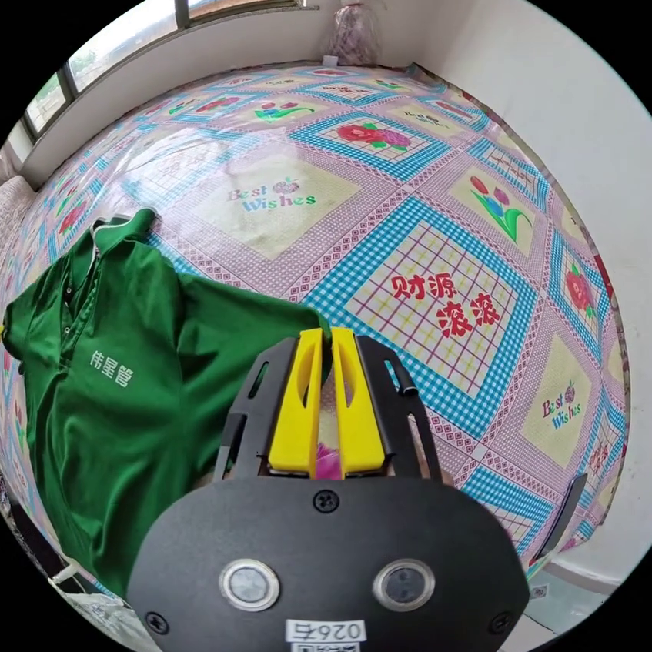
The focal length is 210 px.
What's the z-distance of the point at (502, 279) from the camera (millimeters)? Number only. 262
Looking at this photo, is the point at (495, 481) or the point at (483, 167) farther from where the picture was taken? point at (483, 167)
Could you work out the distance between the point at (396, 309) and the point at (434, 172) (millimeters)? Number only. 316
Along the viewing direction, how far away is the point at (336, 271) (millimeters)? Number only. 254
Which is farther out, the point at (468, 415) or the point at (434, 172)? point at (434, 172)
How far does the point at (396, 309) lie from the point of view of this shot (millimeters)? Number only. 244
